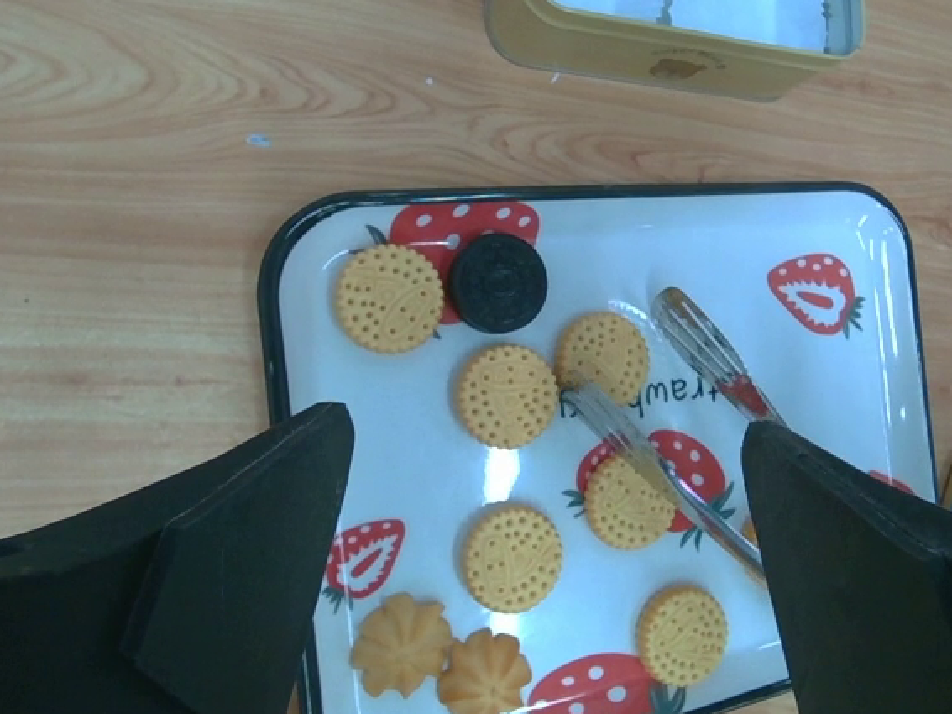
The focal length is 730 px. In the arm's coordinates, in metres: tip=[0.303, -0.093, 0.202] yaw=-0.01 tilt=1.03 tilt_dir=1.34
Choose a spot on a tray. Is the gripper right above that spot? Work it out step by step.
Tray: pixel (719, 241)
Where the gripper would land: (399, 420)
Gap right in the picture ≈ 0.164 m
Gap up in the picture ≈ 0.100 m
Picture right, in the arm's axes = (cos(yaw), sin(yaw)) = (cos(-0.01), sin(-0.01)) = (1.000, -0.010)
Picture up, in the arm's axes = (-sin(yaw), cos(yaw)) = (0.010, 1.000)
Move = gap right · picture right + gap up · picture up = 0.164 · (1.000, -0.010) + 0.100 · (0.010, 1.000) = (0.165, 0.098) m
New position = tip + move = (0.303, -0.093) + (0.165, 0.098) = (0.468, 0.005) m
Distance to move = √(0.165² + 0.098²) = 0.192 m
Lined up (within 0.02 m)? 0.192 ≥ 0.02, so no
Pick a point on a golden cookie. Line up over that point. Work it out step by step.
Golden cookie: pixel (388, 283)
Where the gripper would land: (399, 420)
Gap right in the picture ≈ -0.010 m
Gap up in the picture ≈ 0.059 m
Picture right, in the arm's axes = (cos(yaw), sin(yaw)) = (cos(-0.01), sin(-0.01)) = (1.000, -0.010)
Picture up, in the arm's axes = (-sin(yaw), cos(yaw)) = (0.010, 1.000)
Move = gap right · picture right + gap up · picture up = -0.010 · (1.000, -0.010) + 0.059 · (0.010, 1.000) = (-0.009, 0.059) m
New position = tip + move = (0.303, -0.093) + (-0.009, 0.059) = (0.294, -0.034) m
Distance to move = √((-0.009)² + 0.059²) = 0.060 m
Lined up to begin with (within 0.02 m)? 0.060 ≥ 0.02, so no
